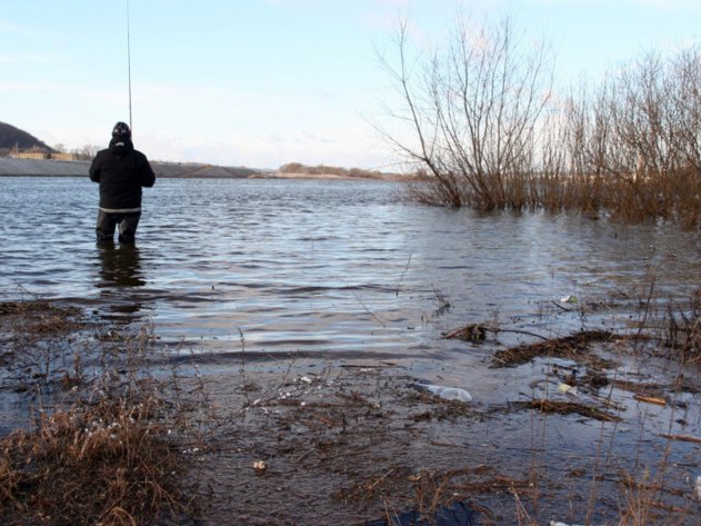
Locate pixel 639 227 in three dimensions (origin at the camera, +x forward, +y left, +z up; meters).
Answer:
(20.72, -9.08, 1.12)

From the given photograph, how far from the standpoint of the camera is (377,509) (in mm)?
2928

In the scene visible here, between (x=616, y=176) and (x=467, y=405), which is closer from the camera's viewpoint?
(x=467, y=405)

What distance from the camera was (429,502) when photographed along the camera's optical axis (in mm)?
2982

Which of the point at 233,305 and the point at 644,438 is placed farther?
the point at 233,305

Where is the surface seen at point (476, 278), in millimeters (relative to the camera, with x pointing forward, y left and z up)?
(10348, -1969, -244)

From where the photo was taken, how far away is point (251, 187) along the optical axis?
73331mm

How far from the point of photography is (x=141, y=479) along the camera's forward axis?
3.06 meters

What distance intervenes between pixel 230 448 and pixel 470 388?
1890mm

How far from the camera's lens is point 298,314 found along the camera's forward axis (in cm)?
735

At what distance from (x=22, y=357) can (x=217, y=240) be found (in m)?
10.5

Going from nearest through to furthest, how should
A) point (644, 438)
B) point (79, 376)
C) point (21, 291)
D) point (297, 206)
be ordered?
1. point (644, 438)
2. point (79, 376)
3. point (21, 291)
4. point (297, 206)

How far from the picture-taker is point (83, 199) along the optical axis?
111ft

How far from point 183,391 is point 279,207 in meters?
28.2

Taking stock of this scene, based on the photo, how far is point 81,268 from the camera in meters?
10.3

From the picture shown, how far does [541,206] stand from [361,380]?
2532 centimetres

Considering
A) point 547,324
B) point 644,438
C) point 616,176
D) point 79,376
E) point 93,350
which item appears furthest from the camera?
point 616,176

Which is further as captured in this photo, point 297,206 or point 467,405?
point 297,206

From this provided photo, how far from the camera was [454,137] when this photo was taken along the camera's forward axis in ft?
93.1

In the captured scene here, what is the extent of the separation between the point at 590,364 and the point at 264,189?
200ft

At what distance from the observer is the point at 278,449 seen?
3.51m

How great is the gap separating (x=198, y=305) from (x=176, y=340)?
180 centimetres

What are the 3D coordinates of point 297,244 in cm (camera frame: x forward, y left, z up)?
(1521, 123, 44)
